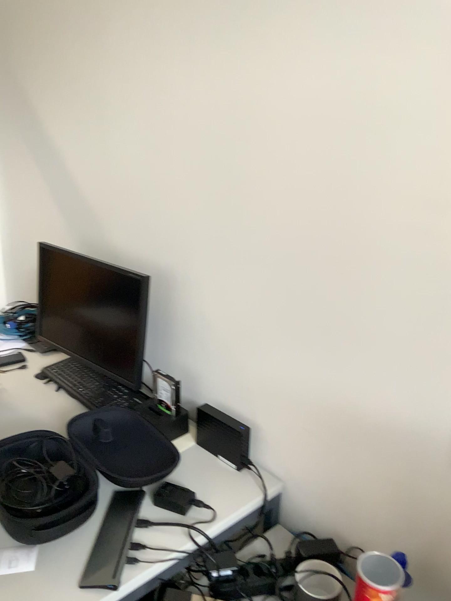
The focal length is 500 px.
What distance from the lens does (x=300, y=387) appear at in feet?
3.96

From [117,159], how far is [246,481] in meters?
1.06

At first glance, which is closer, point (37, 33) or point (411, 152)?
point (411, 152)

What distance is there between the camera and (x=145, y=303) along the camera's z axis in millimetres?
1638

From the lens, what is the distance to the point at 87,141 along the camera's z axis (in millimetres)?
1750

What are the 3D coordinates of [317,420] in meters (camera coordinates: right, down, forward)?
(0.22, 0.30, 1.19)

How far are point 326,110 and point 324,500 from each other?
2.96 ft

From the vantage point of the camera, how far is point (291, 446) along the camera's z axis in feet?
4.15

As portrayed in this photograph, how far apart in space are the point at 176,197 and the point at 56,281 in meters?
0.59

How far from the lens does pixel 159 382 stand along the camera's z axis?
59.9 inches

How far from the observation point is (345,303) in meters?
1.06

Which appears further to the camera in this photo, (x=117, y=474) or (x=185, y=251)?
(x=185, y=251)

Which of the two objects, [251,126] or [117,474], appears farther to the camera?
[117,474]

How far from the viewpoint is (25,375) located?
5.83 feet

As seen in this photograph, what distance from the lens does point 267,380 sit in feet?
4.23

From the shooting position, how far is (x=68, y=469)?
4.02 feet

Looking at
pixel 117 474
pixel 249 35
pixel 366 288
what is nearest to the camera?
pixel 366 288

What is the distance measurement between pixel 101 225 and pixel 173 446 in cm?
83

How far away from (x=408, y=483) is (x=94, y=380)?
3.50ft

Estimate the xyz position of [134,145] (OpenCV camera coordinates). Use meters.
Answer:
(-0.28, -0.46, 1.54)

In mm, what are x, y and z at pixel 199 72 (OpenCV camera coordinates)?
(-63, -563, 1269)

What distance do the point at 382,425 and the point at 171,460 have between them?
1.86 feet

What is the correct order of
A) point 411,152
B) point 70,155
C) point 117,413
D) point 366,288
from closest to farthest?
point 411,152, point 366,288, point 117,413, point 70,155
